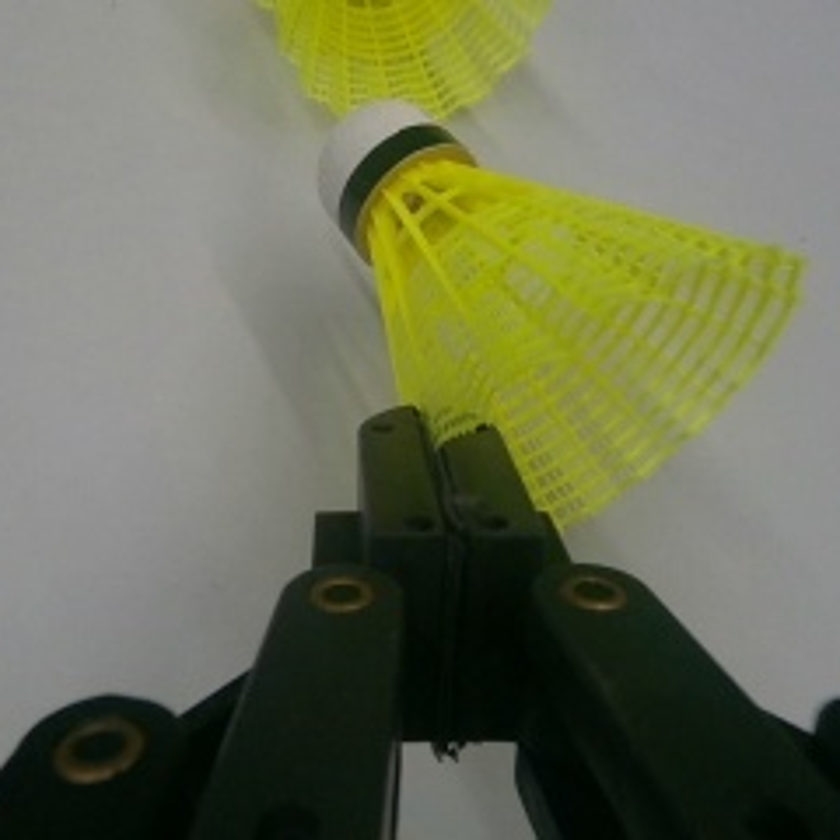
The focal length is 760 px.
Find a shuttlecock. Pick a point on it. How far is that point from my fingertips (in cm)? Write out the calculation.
Where the fingertips would meet: pixel (419, 464), depth ≈ 11.2 cm
Shuttlecock: pixel (418, 50), depth ≈ 19.8 cm
Forward = object depth - fingertip depth = 19.8 - 11.2 = 8.6 cm
Right of the fingertips ≈ 0.7 cm
Down from the fingertips ≈ -10.3 cm
Distance = √(forward² + right² + down²) = √(8.6² + 0.7² + (-10.3)²) = 13.4 cm
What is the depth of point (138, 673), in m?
0.127
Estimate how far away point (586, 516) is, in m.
0.139
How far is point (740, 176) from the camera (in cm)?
20.1
